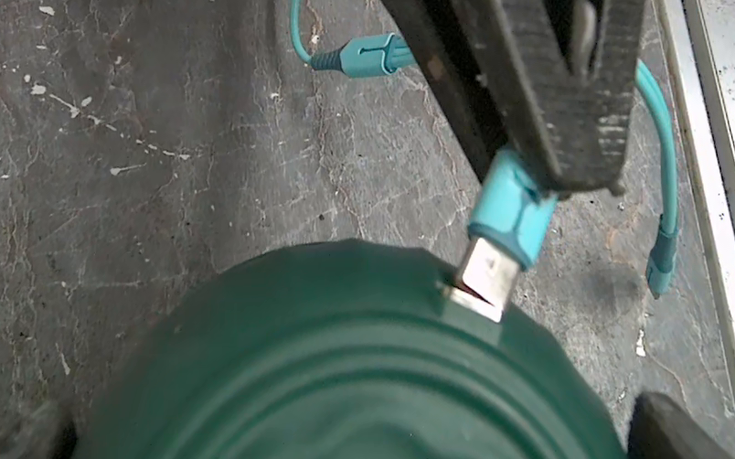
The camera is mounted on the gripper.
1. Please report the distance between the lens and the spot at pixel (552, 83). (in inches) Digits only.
3.3
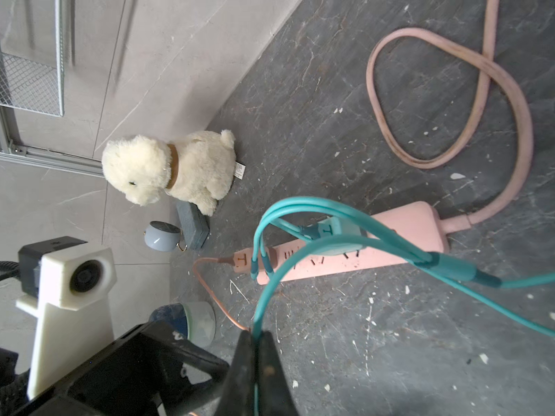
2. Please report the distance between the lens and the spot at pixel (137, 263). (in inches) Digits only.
28.0
